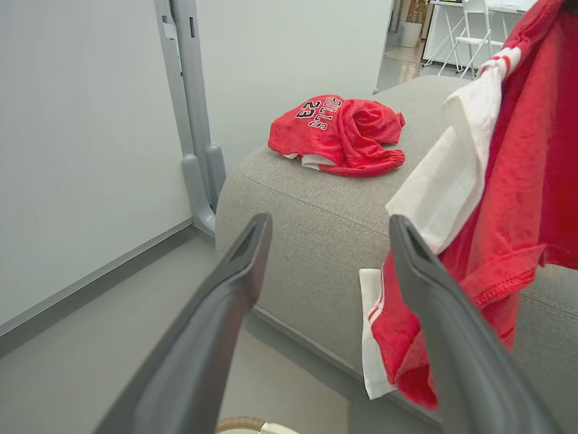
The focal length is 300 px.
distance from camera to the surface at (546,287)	261 millimeters
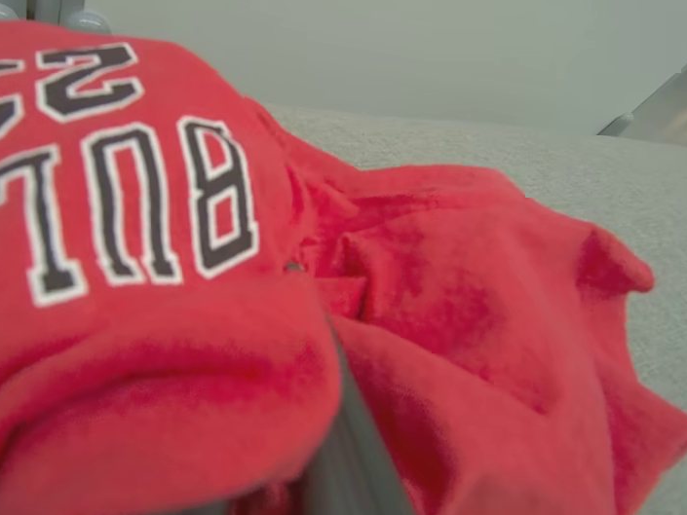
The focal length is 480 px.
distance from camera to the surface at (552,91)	790 millimeters
